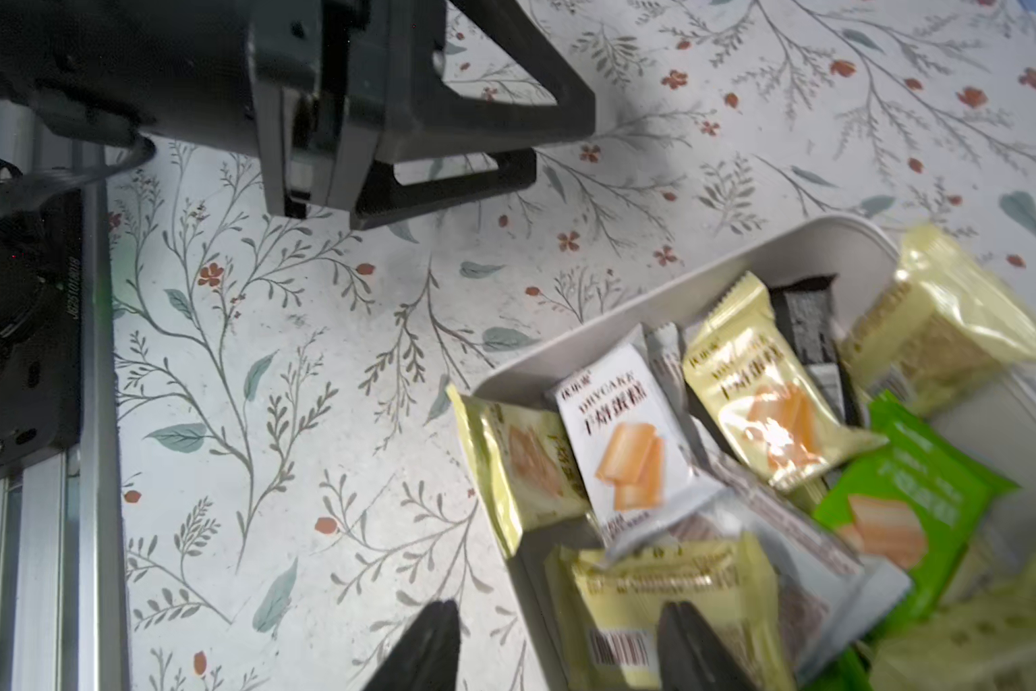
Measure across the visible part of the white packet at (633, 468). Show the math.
Physical size ≈ 7.0 cm
Edges: (582, 369), (665, 529)
Size in pixels = √((665 − 582)² + (529 − 369)²) = 180 px
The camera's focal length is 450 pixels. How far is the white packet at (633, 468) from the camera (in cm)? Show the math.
Depth = focal length × physical size ÷ size in pixels = 450 × 7.0 ÷ 180 = 17.5 cm
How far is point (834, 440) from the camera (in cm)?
17.2
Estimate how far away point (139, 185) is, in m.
0.305
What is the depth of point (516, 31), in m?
0.144
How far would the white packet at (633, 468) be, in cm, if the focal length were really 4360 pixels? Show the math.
Depth = focal length × physical size ÷ size in pixels = 4360 × 7.0 ÷ 180 = 169.6 cm
